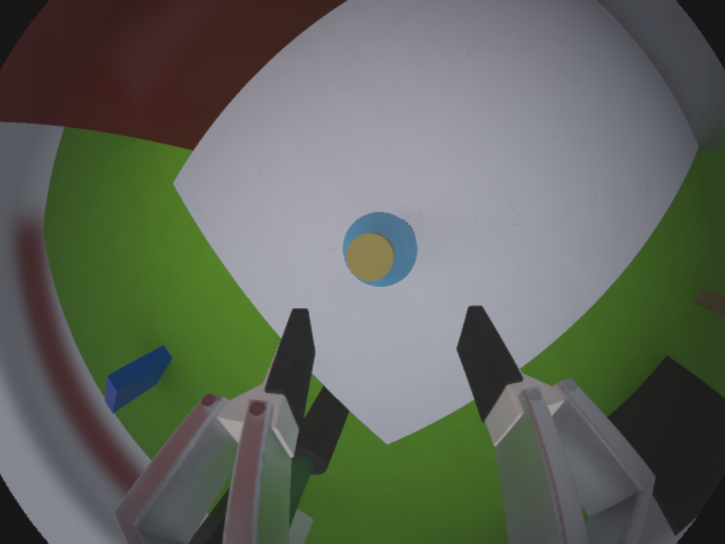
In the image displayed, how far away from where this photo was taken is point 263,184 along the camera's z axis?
0.330 metres

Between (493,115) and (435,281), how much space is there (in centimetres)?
22.9

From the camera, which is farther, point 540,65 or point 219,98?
point 219,98

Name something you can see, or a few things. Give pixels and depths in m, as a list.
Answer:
- bottle [377,251]: 0.158 m

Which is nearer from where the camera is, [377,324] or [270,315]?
[377,324]

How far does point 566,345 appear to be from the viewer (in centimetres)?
86.3

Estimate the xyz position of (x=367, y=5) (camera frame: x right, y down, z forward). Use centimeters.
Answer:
(0.8, -41.2, 24.5)

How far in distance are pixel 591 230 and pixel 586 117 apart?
0.166 m

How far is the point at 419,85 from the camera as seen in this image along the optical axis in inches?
10.45

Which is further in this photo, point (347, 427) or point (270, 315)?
point (347, 427)

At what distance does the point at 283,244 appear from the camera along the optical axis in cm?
33.9

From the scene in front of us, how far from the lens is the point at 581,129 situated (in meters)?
0.227

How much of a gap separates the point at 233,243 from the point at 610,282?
1.872 ft

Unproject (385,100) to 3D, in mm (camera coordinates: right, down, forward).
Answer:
(30, -219, 278)

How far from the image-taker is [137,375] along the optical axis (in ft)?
3.429

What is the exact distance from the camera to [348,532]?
1.440 metres

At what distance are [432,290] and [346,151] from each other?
0.206 meters

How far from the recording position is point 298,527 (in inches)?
51.44
